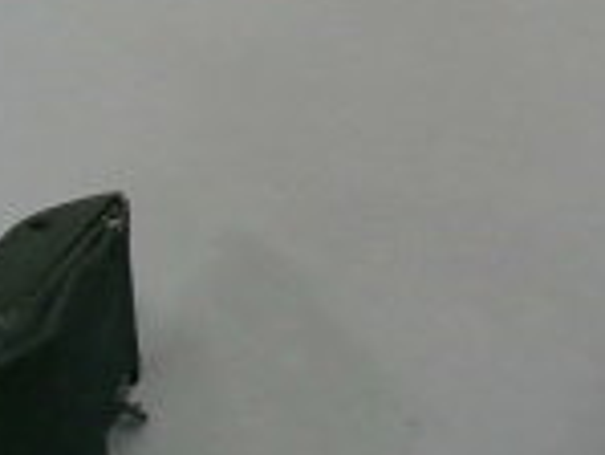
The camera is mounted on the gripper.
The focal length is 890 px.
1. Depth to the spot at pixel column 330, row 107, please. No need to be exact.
Around 13 cm
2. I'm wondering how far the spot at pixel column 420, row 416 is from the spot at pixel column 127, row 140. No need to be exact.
Around 6 cm
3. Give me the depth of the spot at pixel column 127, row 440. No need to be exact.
Around 11 cm
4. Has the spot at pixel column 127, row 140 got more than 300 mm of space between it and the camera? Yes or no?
No
